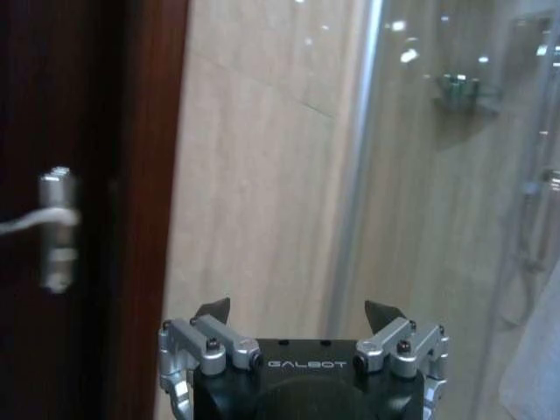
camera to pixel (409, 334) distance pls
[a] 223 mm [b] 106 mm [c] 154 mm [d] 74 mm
c
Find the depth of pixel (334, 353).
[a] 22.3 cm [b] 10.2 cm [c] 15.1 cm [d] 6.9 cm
c
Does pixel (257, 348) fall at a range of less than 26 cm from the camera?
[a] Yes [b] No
a
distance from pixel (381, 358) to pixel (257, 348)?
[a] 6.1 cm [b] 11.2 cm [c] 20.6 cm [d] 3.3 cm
a
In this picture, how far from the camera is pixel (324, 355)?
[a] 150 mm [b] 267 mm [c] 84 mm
a
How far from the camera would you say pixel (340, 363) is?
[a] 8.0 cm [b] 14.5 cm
b
